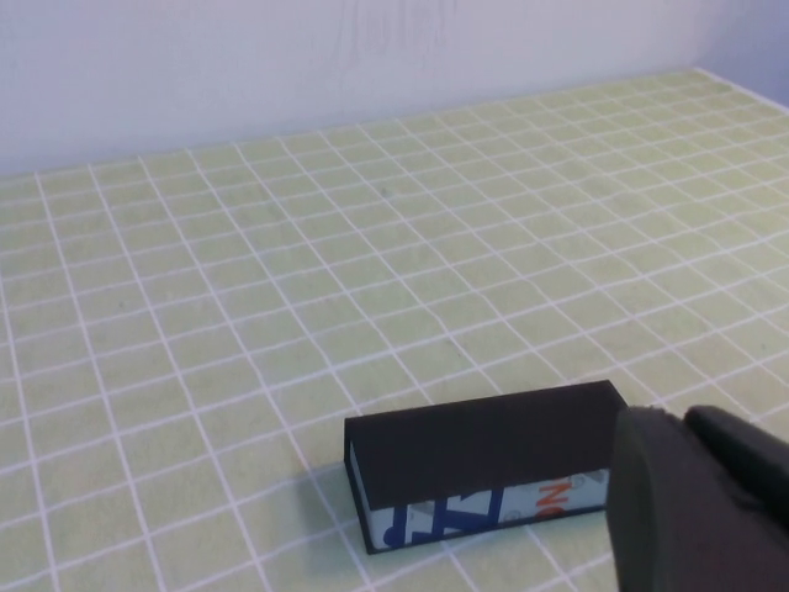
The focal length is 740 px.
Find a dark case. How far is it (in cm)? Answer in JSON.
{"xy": [453, 469], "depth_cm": 40.7}
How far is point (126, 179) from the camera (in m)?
0.72
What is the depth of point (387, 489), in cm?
39.4
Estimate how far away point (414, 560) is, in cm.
40.1
